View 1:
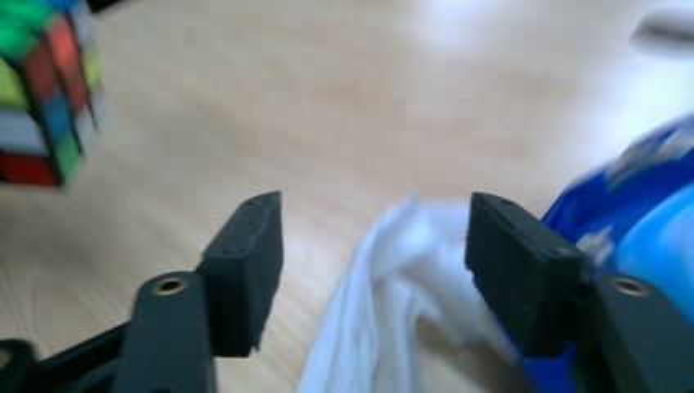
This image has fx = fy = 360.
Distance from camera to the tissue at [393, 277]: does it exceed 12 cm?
yes
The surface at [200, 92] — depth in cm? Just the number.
29.4
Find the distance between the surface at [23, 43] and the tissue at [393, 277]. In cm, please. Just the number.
15.9
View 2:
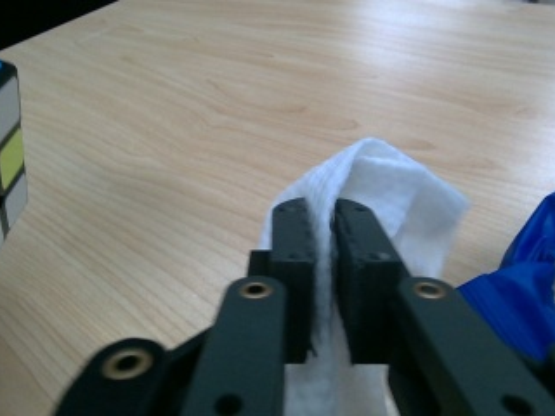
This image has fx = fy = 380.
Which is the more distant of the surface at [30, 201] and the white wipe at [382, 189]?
surface at [30, 201]
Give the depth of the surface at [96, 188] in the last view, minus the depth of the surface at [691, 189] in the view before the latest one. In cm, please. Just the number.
9.4
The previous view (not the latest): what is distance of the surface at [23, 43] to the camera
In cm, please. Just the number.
10.8
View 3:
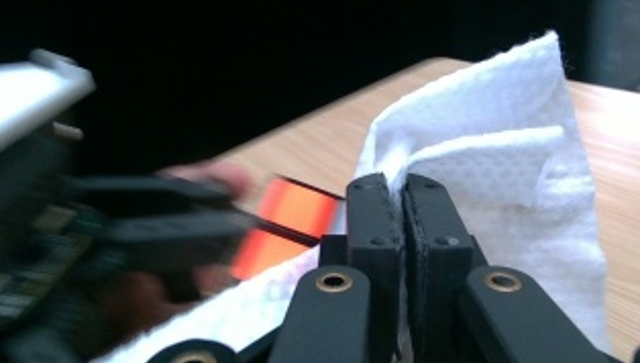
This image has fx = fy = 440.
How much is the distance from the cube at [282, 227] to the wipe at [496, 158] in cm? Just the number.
8.4
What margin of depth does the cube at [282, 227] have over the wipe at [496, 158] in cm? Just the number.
6.0
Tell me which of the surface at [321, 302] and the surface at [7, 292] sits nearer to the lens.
surface at [321, 302]
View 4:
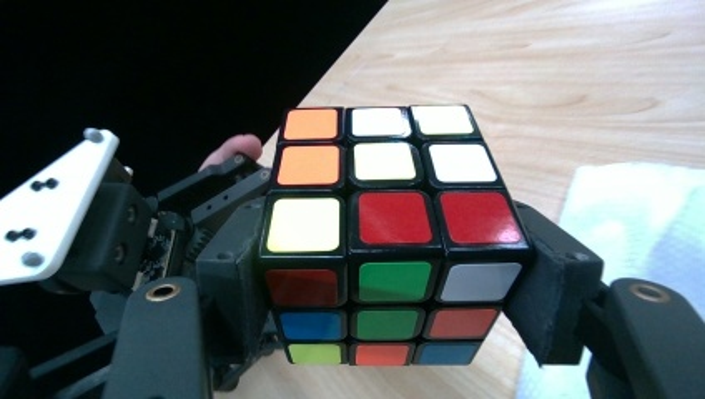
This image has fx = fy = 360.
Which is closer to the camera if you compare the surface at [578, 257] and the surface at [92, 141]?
surface at [578, 257]
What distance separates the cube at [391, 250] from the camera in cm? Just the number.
7.4
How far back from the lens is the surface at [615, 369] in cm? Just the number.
6.1
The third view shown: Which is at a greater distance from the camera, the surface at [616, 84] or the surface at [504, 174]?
surface at [616, 84]
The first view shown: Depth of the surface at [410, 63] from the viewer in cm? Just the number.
28.2
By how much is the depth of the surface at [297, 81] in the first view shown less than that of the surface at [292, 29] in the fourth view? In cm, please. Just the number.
68.7
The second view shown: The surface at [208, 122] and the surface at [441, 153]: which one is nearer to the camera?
surface at [441, 153]
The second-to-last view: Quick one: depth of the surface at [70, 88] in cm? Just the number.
12.9
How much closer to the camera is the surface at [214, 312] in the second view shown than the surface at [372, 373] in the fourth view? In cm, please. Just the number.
6.2
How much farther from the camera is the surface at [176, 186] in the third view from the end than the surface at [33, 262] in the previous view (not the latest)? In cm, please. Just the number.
8.0
